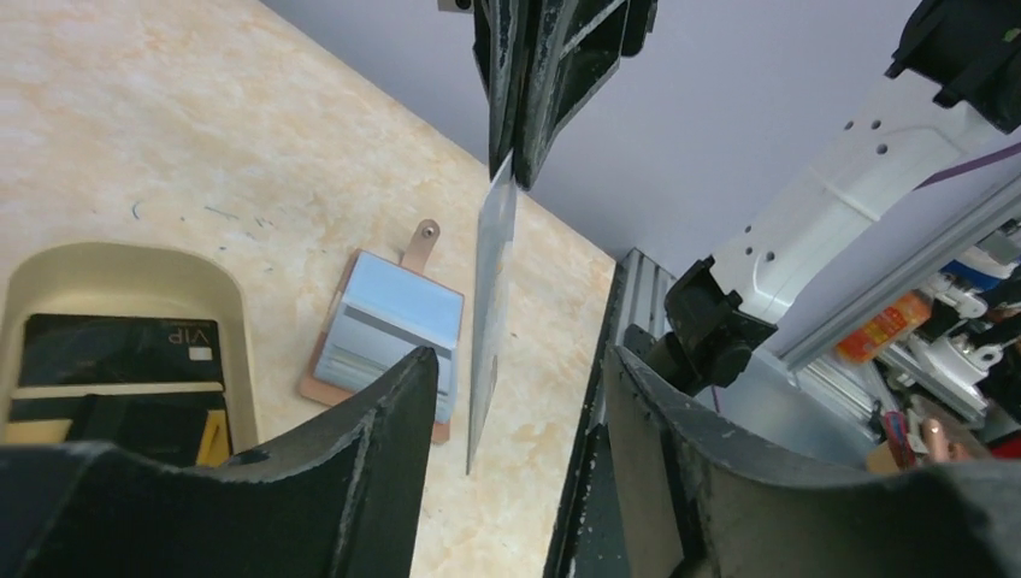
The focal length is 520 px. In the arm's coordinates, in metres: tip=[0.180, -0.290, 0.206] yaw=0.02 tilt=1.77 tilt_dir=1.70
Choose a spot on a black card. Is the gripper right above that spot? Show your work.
Black card: at (87, 349)
Spot straight below the gripper: below the picture
Offset right in the picture ≈ -0.157 m
Offset up in the picture ≈ 0.086 m
Picture right, in the arm's axes = (cos(yaw), sin(yaw)) = (cos(0.02), sin(0.02)) = (1.000, 0.020)
Picture up, in the arm's axes = (-sin(yaw), cos(yaw)) = (-0.020, 1.000)
Move = offset right × picture right + offset up × picture up = -0.157 × (1.000, 0.020) + 0.086 × (-0.020, 1.000) = (-0.159, 0.083) m
Goal = tip + move = (0.180, -0.290) + (-0.159, 0.083) = (0.021, -0.207) m
Distance to move = √((-0.159)² + 0.083²) = 0.179 m
Lined up (within 0.02 m)? 0.179 ≥ 0.02, so no
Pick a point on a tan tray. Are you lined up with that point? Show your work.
Tan tray: at (83, 277)
Spot straight below the gripper: below the picture
Offset right in the picture ≈ -0.180 m
Offset up in the picture ≈ 0.120 m
Picture right, in the arm's axes = (cos(yaw), sin(yaw)) = (cos(0.02), sin(0.02)) = (1.000, 0.020)
Picture up, in the arm's axes = (-sin(yaw), cos(yaw)) = (-0.020, 1.000)
Move = offset right × picture right + offset up × picture up = -0.180 × (1.000, 0.020) + 0.120 × (-0.020, 1.000) = (-0.182, 0.116) m
Goal = tip + move = (0.180, -0.290) + (-0.182, 0.116) = (-0.002, -0.174) m
Distance to move = √((-0.182)² + 0.116²) = 0.216 m
Lined up (within 0.02 m)? 0.216 ≥ 0.02, so no
